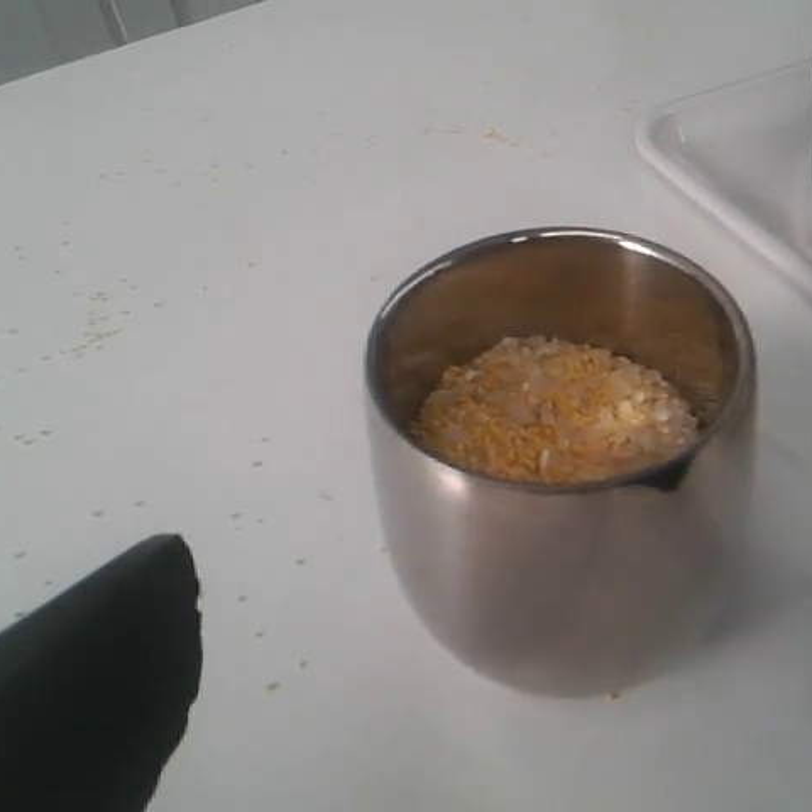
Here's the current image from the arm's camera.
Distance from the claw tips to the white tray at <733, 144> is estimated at 26 centimeters.
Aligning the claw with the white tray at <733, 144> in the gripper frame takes 9 centimeters right and 4 centimeters up.
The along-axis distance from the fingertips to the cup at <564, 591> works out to 2 centimeters.
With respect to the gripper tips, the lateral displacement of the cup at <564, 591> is 1 centimeter right.
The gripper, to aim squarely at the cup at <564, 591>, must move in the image down.
